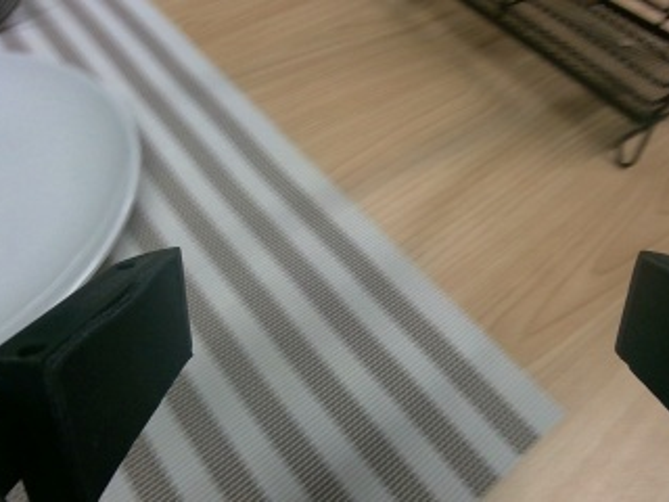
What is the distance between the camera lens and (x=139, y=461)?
165 millimetres

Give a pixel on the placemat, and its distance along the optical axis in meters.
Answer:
(337, 346), 0.187 meters

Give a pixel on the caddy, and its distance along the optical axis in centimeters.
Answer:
[628, 63], 28.8 centimeters

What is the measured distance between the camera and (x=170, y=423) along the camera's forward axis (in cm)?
17.2

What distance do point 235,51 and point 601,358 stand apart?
0.270 metres

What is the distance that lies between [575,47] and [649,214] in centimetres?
14.1

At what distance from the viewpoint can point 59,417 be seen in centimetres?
5.7

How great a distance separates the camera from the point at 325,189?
0.760 feet

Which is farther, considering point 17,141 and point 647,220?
point 17,141

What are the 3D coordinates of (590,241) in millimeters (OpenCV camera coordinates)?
(126, -5, 215)

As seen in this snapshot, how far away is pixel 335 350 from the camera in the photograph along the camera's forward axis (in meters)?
0.186

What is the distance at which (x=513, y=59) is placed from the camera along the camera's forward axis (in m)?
0.292

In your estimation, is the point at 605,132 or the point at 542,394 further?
the point at 605,132

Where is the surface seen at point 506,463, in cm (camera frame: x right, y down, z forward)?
(6.4, 7.8, 16.3)

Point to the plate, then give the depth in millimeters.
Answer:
(3, 197), 225 millimeters

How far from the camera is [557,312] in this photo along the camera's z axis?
19.5 cm

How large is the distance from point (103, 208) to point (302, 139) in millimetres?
105

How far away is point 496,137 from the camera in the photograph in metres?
0.253

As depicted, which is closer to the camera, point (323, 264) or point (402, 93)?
point (323, 264)

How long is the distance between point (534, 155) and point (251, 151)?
0.507ft
